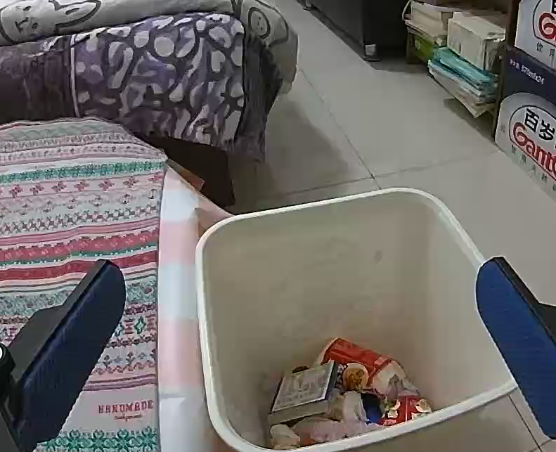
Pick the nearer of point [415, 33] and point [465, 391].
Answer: point [465, 391]
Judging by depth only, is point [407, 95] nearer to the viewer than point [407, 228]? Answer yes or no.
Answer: No
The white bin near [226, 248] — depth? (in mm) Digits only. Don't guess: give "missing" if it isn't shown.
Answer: 391
